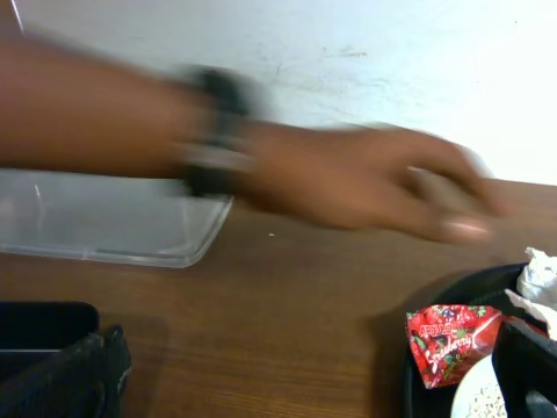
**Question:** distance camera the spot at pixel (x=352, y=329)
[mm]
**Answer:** ~323 mm.

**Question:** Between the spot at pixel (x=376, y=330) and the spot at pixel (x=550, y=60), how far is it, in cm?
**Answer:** ~46.3 cm.

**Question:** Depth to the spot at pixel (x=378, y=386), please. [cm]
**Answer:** ~27.5 cm.

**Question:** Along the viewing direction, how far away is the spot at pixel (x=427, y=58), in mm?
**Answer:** ~527 mm.

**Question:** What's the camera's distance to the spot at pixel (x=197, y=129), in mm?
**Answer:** ~201 mm.

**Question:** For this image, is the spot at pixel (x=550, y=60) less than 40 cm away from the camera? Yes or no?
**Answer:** No.

